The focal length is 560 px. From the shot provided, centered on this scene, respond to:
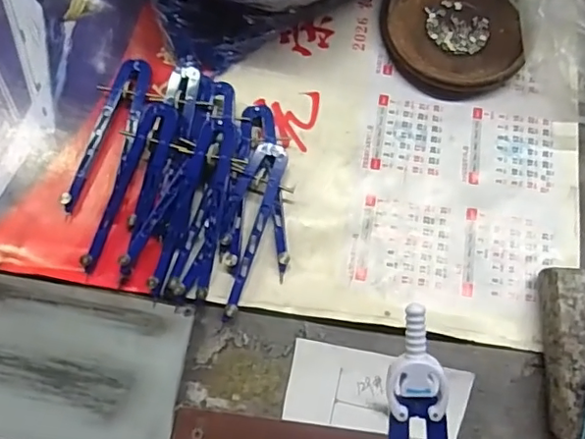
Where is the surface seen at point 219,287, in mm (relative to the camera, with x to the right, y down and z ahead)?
(-47, 44, 370)

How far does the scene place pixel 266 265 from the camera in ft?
1.228

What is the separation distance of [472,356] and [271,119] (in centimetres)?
21.3

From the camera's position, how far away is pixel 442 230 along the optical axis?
378 mm

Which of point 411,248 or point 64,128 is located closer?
point 411,248

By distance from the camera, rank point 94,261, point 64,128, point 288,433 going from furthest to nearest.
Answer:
point 64,128 → point 94,261 → point 288,433

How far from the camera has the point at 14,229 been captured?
39.3cm

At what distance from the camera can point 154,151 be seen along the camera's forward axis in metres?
0.385

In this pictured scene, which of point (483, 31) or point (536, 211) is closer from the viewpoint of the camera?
point (536, 211)

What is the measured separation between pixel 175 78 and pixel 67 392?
0.218m

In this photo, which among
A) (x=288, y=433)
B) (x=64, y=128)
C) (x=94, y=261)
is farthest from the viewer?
(x=64, y=128)

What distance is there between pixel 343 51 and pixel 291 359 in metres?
0.236

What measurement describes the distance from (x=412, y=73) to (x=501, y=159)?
93 millimetres

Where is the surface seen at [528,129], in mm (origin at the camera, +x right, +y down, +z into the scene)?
(176, -67, 401)

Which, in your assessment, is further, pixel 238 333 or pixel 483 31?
pixel 483 31

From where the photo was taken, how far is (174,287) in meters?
0.365

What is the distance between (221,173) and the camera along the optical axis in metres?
0.371

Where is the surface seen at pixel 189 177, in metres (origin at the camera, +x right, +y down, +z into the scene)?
(-0.067, -0.028, 0.373)

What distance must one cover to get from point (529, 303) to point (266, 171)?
196 mm

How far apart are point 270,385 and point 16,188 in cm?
22.4

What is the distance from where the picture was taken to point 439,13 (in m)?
0.429

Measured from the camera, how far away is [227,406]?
0.349 metres

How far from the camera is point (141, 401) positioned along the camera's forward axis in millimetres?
344
